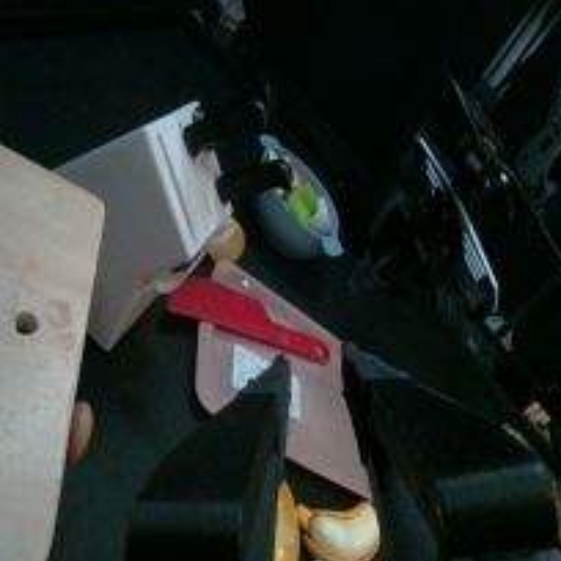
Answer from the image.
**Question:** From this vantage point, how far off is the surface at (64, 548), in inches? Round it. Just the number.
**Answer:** 10

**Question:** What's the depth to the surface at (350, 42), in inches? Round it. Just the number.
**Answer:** 30

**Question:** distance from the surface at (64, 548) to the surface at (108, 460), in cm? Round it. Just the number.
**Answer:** 5

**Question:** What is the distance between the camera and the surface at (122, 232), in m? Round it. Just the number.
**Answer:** 0.28

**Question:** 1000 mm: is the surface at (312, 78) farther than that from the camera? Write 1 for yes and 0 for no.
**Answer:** 0

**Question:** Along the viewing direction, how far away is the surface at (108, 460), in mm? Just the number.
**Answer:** 288

